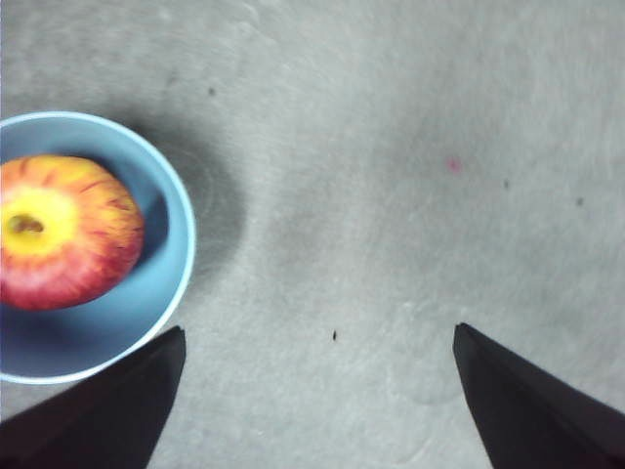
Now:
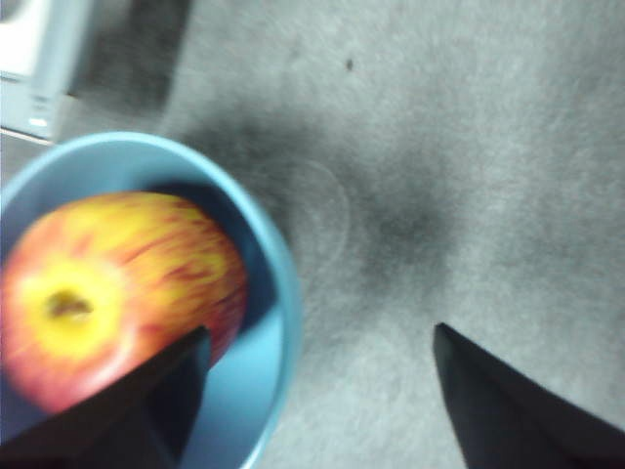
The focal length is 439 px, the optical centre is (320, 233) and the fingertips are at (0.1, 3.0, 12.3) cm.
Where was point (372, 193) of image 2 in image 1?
[228, 174]
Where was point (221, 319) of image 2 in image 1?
[135, 241]
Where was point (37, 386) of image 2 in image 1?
[5, 281]
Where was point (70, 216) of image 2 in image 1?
[32, 162]
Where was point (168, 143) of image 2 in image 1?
[105, 120]
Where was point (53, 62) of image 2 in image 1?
out of view
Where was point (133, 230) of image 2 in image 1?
[84, 172]
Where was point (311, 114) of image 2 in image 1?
[184, 120]
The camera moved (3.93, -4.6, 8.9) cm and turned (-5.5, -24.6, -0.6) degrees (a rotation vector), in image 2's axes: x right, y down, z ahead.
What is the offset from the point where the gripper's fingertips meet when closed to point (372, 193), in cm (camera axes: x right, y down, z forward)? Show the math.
Match in image 1: (228, 174)
Lens distortion: small
Without the rotation = (228, 174) rotated by (5.5, 24.6, 0.6) degrees = (421, 129)
Disparity in y = 129 - 193 = -64 px
Pixels from centre = 129 - 233 = -104 px
Depth = (focal length * move down - pixels from centre * move ahead) / disparity = (439 * (-4.6) - (-104) * 8.9) / (-64) = (-2019.4 - (-925.6)) / (-64) = -1093.8 / (-64) = 17.1 cm
Right of the camera = (x - centre x) * depth / focal length = (372 - 320) * 17.1 / 439 = 2.0 cm
Down from the camera = (y - centre y) * depth / focal length = (193 - 233) * 17.1 / 439 = -1.6 cm
Offset = (right, down, depth) - fingertips = (2.0, -1.6, 17.1) - (0.1, 3.0, 12.3) = (1.9, -4.6, 4.8) cm
Between the fingers? no
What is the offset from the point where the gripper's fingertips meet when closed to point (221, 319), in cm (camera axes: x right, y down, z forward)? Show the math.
Match in image 1: (135, 241)
Lens distortion: small
Without the rotation = (135, 241) rotated by (5.5, 24.6, 0.6) degrees = (333, 198)
Disparity in y = 198 - 319 = -121 px
Pixels from centre = 198 - 233 = -35 px
Depth = (focal length * move down - pixels from centre * move ahead) / disparity = (439 * (-4.6) - (-35) * 8.9) / (-121) = (-2019.4 - (-311.5)) / (-121) = -1707.9 / (-121) = 14.1 cm
Right of the camera = (x - centre x) * depth / focal length = (221 - 320) * 14.1 / 439 = -3.2 cm
Down from the camera = (y - centre y) * depth / focal length = (319 - 233) * 14.1 / 439 = 2.8 cm
Offset = (right, down, depth) - fingertips = (-3.2, 2.8, 14.1) - (0.1, 3.0, 12.3) = (-3.3, -0.2, 1.8) cm
Between the fingers? no
